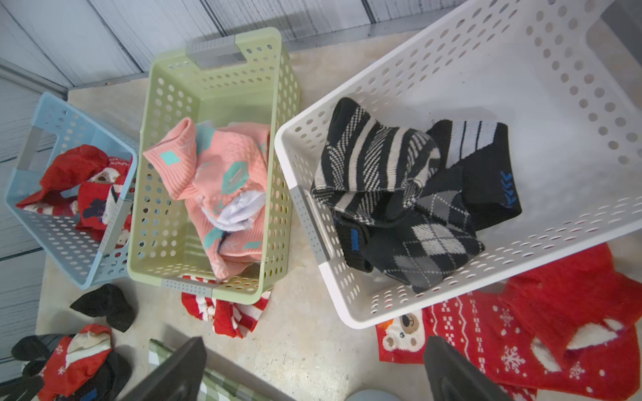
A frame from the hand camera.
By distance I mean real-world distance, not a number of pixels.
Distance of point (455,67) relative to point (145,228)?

17.5 inches

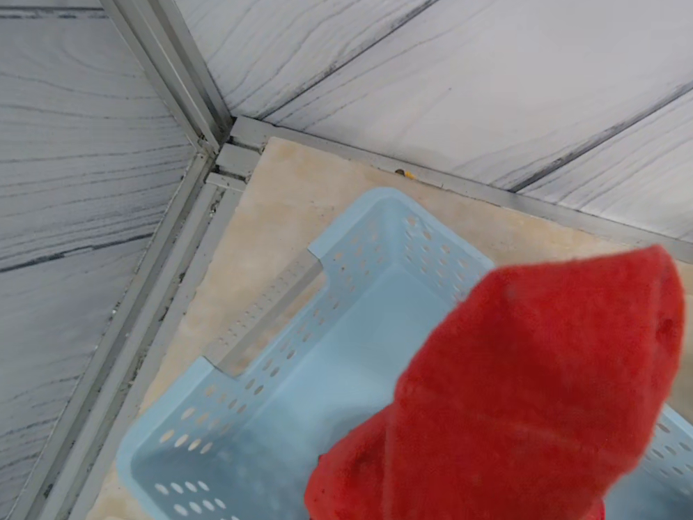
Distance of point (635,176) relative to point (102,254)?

16.1 inches

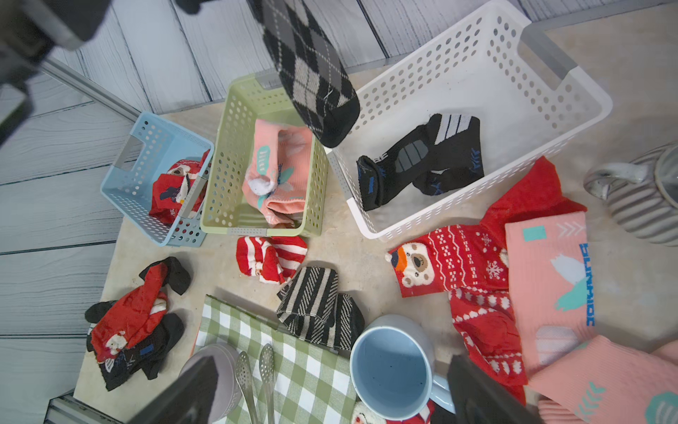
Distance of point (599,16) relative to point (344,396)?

25.1 inches

